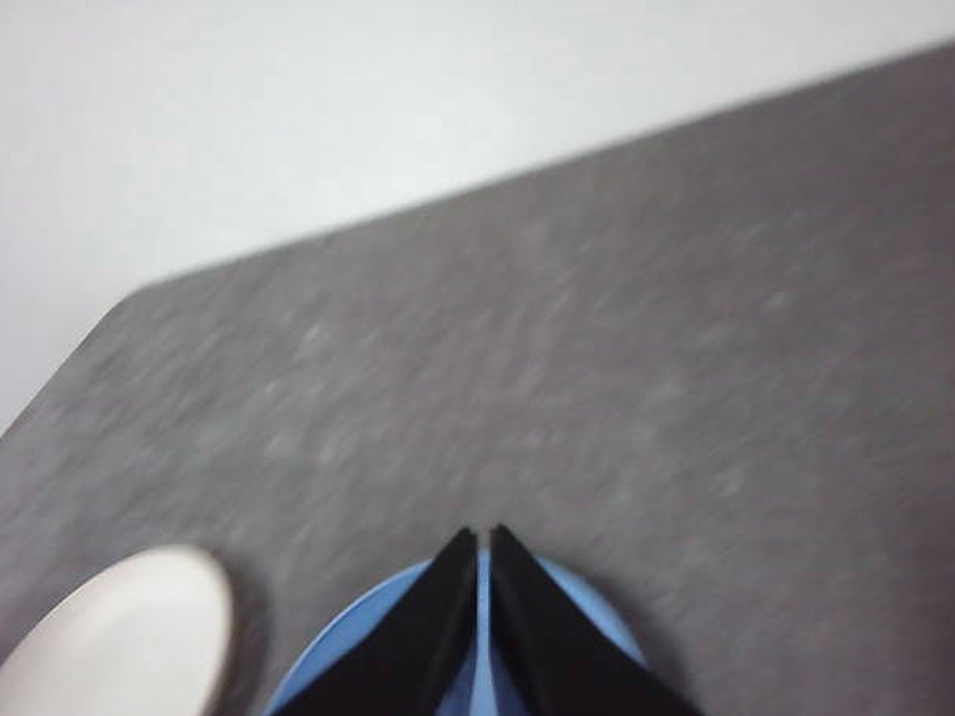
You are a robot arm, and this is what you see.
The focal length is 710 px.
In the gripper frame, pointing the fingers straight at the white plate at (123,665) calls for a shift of 22.4 cm left and 25.9 cm down.
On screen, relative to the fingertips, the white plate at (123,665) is lower.
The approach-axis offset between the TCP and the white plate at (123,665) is 25.2 cm.
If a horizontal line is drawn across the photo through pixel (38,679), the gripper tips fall above it.
